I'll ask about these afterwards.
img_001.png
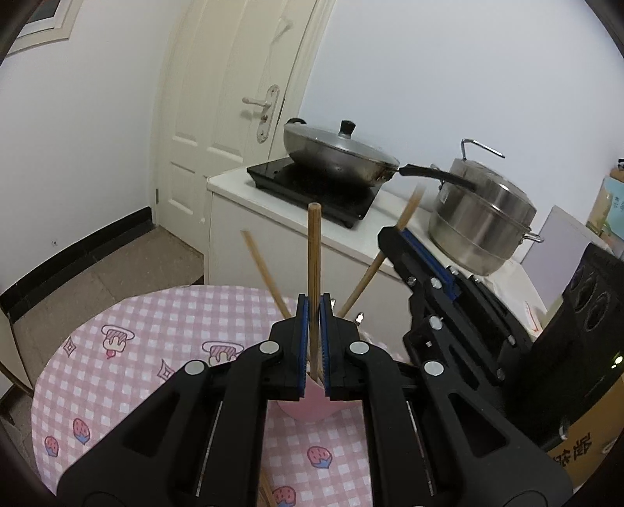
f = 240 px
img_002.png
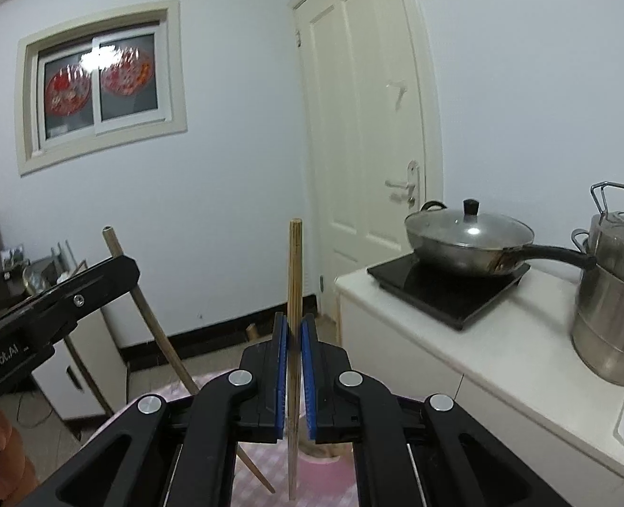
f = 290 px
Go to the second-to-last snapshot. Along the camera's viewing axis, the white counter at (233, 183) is 0.523 metres out.
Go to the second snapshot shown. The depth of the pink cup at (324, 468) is 0.244 metres.
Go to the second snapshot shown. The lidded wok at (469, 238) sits 0.514 metres from the camera.
